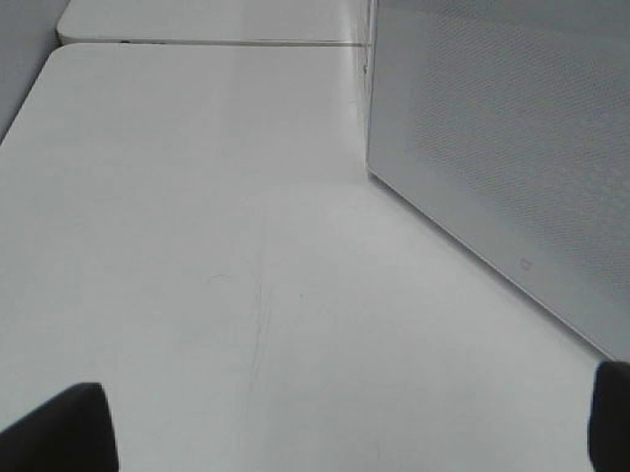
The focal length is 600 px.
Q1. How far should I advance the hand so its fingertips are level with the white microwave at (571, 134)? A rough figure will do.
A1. 26cm

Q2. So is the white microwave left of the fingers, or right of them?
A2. Right

